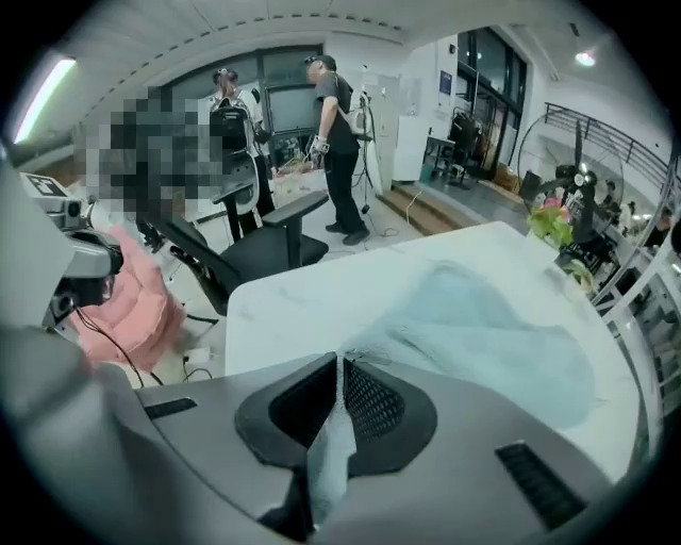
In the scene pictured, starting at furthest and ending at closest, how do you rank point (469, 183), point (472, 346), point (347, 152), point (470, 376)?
1. point (469, 183)
2. point (347, 152)
3. point (472, 346)
4. point (470, 376)

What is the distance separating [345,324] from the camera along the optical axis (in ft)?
0.543

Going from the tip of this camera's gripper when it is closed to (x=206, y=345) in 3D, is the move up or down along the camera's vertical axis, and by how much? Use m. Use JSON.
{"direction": "down", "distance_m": 0.412}

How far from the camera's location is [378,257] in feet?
0.786

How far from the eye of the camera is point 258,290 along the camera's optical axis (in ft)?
0.645

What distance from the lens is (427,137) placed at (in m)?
1.869

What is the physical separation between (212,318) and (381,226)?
6.062 ft

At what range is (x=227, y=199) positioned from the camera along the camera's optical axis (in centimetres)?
70.5

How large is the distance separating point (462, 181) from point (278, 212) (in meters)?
3.578

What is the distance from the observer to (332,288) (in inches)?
7.81

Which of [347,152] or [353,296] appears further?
[347,152]

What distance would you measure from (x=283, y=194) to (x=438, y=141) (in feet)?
9.077

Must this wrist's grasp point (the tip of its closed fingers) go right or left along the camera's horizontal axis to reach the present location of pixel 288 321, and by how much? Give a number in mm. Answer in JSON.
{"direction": "left", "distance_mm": 50}

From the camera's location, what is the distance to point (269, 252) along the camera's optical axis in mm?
754

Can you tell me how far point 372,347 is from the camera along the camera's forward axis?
0.495 feet

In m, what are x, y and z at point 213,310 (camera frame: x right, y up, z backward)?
(-0.981, -0.266, -1.027)

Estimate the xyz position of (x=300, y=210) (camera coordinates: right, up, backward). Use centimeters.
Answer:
(-12.1, 19.3, -44.7)

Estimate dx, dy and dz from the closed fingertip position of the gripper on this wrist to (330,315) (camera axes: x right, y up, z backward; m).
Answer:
(-0.005, 0.009, -0.066)

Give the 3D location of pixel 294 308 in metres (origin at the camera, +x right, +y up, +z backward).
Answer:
(-0.054, -0.038, -0.179)

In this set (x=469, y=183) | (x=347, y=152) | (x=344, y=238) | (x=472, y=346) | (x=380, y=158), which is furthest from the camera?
(x=469, y=183)

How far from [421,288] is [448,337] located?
6.9 cm

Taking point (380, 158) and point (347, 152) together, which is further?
point (380, 158)

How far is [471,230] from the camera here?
305 mm

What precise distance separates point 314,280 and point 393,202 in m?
2.244

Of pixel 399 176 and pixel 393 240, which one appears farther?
pixel 399 176

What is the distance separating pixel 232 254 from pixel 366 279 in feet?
2.704

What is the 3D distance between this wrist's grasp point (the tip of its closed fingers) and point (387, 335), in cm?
7.3
